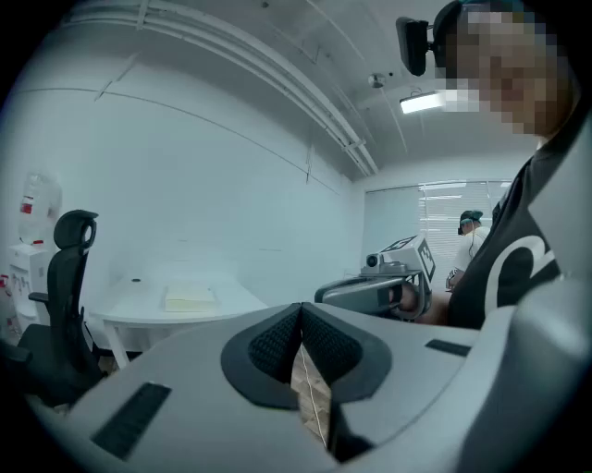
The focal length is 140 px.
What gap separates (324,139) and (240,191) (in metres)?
1.936

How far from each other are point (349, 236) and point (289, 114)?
2.399 meters

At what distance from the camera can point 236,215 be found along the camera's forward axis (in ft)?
4.085

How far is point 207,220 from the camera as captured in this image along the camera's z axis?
1.067m

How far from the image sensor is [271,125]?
1.487 m

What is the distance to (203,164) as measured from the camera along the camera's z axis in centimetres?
102.0

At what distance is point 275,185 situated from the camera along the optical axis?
1.545 m

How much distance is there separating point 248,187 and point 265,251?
2.275 feet

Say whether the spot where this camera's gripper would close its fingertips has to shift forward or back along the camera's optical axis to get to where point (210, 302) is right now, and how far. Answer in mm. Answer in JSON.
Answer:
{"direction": "forward", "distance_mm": 525}

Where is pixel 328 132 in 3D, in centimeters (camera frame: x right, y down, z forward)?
(41.8, -145.8, 170.2)

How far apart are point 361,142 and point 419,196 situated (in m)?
1.375

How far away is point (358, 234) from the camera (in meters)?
2.646

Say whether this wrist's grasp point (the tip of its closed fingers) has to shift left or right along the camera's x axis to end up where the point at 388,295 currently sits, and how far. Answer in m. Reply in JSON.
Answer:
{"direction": "right", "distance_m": 0.087}

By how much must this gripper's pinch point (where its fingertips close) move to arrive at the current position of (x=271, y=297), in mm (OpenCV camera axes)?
(-324, 653, 1392)

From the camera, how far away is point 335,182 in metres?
2.427

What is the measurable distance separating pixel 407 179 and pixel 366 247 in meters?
1.495

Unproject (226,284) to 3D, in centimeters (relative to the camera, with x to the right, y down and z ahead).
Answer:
(-62.8, 42.2, 108.9)

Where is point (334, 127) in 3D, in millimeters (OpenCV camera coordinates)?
(484, -1484, 1625)

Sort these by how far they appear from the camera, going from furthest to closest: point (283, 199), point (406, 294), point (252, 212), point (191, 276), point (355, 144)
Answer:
1. point (355, 144)
2. point (283, 199)
3. point (252, 212)
4. point (191, 276)
5. point (406, 294)

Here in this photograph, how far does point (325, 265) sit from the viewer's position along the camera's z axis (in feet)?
7.202

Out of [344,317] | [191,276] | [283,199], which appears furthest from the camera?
[283,199]

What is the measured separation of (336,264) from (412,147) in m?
2.757

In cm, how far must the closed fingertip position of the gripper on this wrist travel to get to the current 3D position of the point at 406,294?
12.6

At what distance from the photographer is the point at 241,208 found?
128.2cm

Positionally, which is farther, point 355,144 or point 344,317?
point 355,144

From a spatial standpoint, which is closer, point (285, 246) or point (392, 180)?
point (285, 246)

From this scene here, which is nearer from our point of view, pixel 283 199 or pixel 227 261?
pixel 227 261
